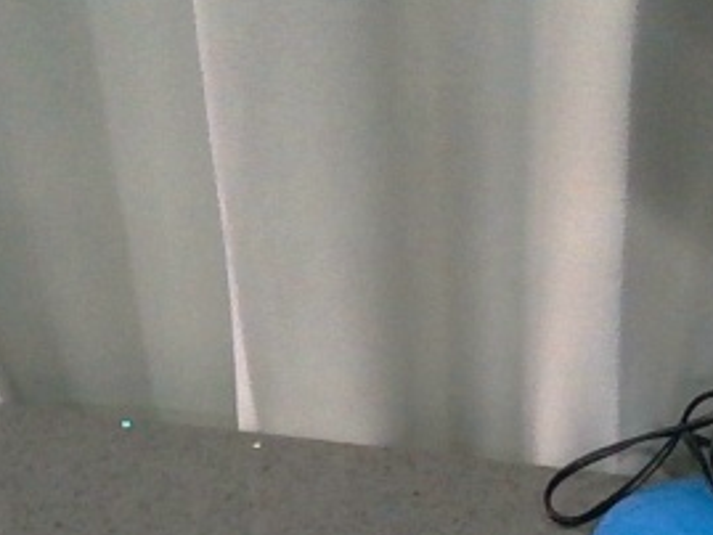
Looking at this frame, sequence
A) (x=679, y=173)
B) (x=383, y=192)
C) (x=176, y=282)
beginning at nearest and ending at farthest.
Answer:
(x=679, y=173), (x=383, y=192), (x=176, y=282)

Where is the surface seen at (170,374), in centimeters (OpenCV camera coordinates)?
(-11.0, 6.5, 63.9)

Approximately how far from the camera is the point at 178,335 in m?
0.626

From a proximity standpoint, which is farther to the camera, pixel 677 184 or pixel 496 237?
pixel 496 237

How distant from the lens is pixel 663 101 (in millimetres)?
467

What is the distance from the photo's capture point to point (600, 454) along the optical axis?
0.526 meters

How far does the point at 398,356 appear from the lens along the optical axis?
0.573 meters

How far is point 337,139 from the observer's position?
0.515m

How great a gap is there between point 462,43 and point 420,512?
0.230 metres

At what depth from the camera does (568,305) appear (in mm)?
518

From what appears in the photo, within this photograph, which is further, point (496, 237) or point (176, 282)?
point (176, 282)

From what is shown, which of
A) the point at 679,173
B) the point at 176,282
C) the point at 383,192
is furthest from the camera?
the point at 176,282

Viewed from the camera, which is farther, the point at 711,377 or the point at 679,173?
the point at 711,377

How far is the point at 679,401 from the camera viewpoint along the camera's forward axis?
550 millimetres

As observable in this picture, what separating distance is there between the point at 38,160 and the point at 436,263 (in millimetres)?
219

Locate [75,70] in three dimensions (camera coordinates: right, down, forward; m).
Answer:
(-0.141, -0.098, 0.566)

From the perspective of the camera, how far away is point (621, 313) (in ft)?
1.652

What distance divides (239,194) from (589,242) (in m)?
0.170

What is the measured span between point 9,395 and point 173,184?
0.175m

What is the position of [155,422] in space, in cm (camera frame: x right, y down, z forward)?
(-11.5, 9.0, 61.3)

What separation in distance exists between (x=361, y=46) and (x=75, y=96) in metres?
0.165

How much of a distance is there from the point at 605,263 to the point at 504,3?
126 mm

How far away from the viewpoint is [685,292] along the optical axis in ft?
1.708
